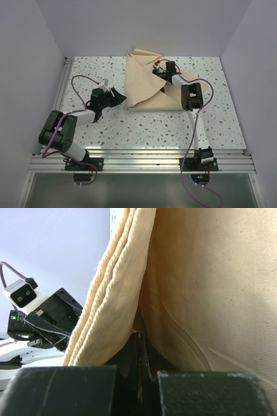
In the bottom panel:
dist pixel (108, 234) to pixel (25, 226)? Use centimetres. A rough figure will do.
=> ~29 centimetres
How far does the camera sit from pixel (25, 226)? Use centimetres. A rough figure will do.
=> ~59 centimetres
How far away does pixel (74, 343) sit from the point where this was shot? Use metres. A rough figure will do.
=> ~0.09 metres
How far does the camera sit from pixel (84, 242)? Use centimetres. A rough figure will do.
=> ~67 centimetres
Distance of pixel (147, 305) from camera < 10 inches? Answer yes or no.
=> Yes
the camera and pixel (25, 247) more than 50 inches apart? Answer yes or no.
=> No
